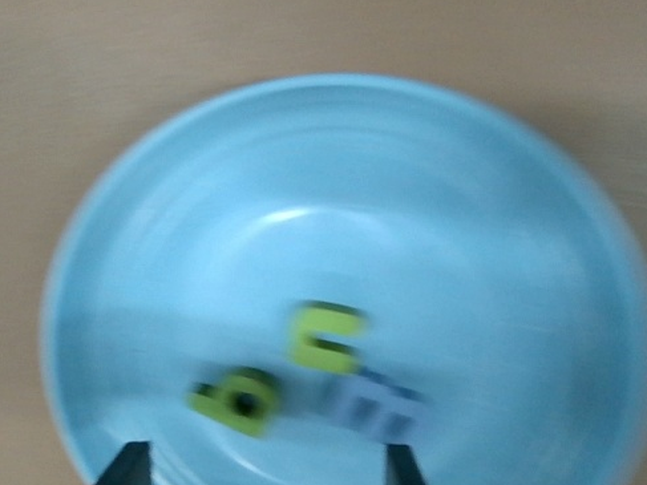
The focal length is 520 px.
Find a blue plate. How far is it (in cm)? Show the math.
Pixel: (391, 198)
Edges: (56, 417), (634, 241)
Span in the image = √((634 - 56)² + (417 - 241)²) = 604 px
True span ≈ 20.8 cm
Distance = focal length · true span / span in the image = 520 · 20.8 / 604 = 17.9 cm
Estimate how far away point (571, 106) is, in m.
0.162
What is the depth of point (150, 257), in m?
0.179
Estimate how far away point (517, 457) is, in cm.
18.9
